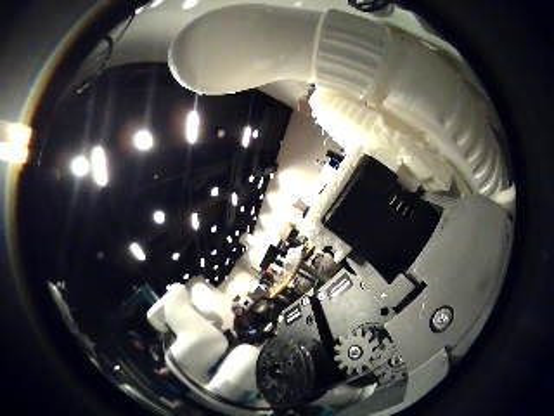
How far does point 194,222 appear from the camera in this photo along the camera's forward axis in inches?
151.74

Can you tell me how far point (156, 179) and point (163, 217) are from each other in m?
1.001

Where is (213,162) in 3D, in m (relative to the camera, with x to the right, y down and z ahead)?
(-1.865, -1.324, 3.674)

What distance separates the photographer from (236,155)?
422.2 centimetres

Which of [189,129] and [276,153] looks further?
[276,153]

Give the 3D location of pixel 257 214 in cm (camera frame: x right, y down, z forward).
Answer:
(-100.9, 49.5, 739.6)

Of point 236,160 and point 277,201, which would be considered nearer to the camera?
point 236,160

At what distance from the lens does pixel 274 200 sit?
6.687 meters

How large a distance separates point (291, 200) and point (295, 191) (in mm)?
448

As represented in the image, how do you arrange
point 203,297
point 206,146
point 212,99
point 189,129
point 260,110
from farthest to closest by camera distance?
point 203,297, point 260,110, point 206,146, point 212,99, point 189,129

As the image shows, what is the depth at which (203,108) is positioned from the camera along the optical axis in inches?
98.15

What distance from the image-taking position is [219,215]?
5073 millimetres

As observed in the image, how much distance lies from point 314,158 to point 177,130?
16.085 feet

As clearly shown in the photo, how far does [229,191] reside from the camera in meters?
4.834

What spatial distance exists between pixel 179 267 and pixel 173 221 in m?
2.442

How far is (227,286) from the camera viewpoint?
21.937 ft

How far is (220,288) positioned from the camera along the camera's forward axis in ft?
21.906

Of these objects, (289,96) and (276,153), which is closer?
(289,96)

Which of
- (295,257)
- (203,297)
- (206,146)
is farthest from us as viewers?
(203,297)

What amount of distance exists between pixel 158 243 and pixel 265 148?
534.5 cm

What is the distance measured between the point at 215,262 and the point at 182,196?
4568 millimetres

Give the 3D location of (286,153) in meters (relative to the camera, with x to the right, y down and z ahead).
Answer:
(0.555, -2.473, 5.973)

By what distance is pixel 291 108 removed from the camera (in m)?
5.177
